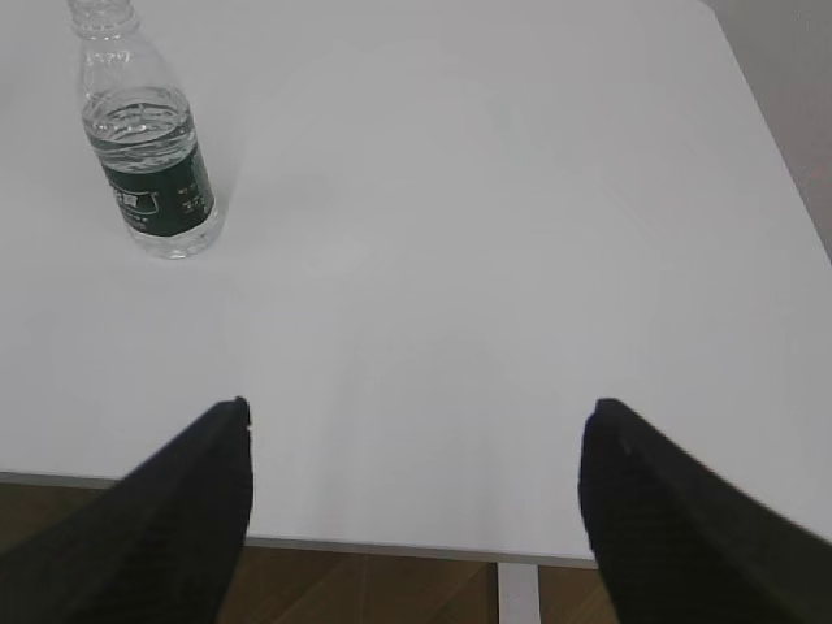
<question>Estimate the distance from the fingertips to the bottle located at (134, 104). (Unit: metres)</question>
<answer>About 0.308 m.</answer>
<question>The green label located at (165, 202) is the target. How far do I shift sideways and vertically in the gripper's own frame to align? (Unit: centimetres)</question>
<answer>Left by 14.7 cm and down by 4.2 cm.</answer>
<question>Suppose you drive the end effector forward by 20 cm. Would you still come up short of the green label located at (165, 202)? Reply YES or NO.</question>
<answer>YES.</answer>
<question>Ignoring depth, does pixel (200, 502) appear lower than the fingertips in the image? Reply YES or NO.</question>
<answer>YES.</answer>
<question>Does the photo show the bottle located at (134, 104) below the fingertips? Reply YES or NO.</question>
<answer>NO.</answer>
